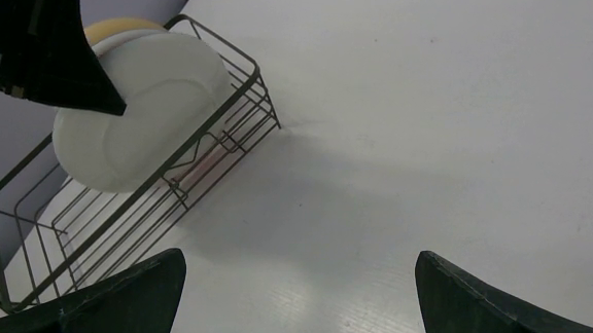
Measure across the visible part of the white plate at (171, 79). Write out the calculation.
True size ≈ 18.7 cm
Opposite edges: (68, 173), (201, 41)
Size in pixels = √((201 − 68)² + (173 − 41)²) = 187 px
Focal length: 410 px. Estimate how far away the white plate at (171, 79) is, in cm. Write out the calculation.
Depth = focal length × true size / size in pixels = 410 × 18.7 / 187 = 41.0 cm
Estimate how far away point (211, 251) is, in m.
0.515
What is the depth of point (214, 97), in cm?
45.6
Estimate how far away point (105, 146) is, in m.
0.399
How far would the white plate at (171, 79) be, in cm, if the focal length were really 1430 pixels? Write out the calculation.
Depth = focal length × true size / size in pixels = 1430 × 18.7 / 187 = 143.0 cm
